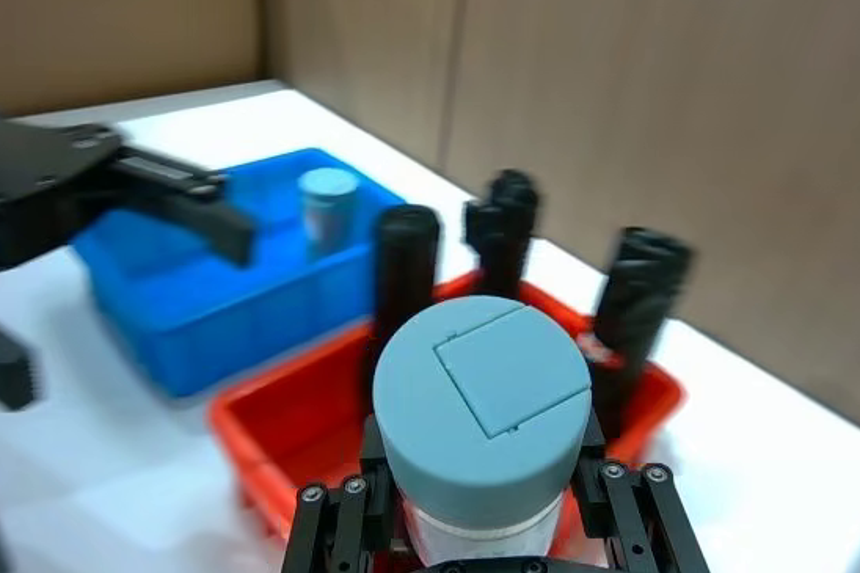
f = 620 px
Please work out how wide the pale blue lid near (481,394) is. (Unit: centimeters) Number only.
4
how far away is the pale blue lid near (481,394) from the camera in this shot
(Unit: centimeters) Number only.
13
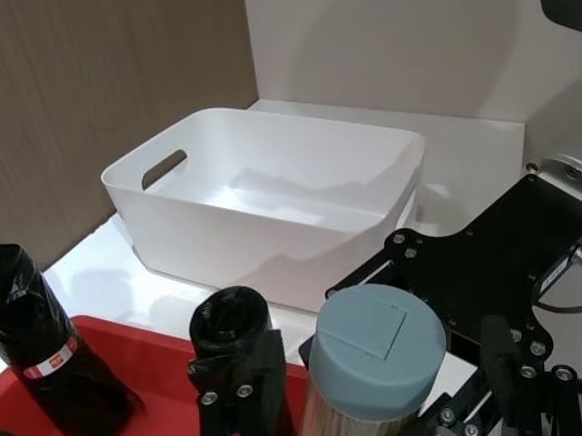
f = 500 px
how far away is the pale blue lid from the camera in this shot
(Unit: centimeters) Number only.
18
